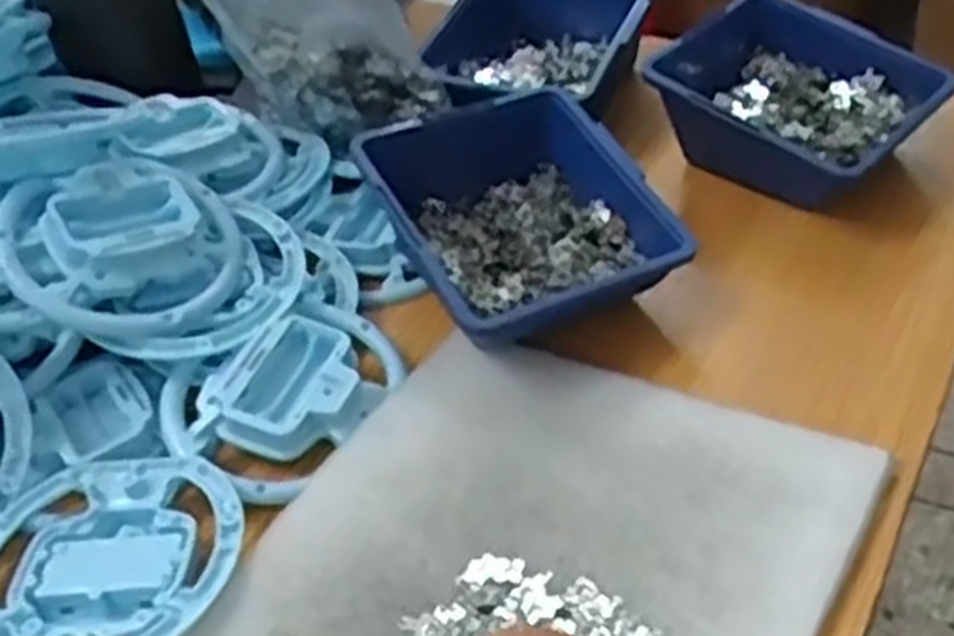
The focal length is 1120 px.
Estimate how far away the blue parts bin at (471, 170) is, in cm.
54.8
